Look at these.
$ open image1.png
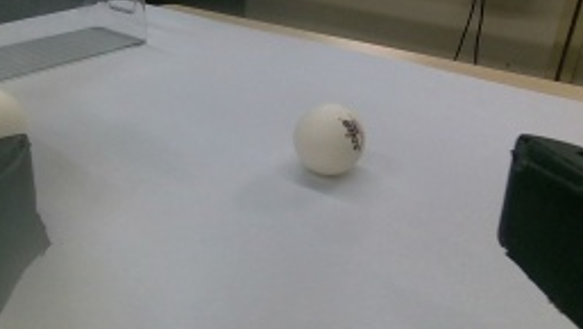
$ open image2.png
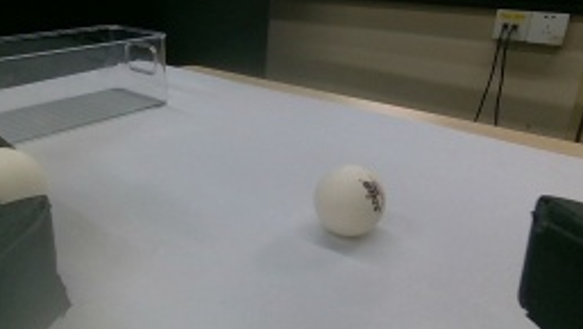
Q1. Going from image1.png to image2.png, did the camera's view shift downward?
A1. no

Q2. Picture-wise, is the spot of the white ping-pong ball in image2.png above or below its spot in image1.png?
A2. below

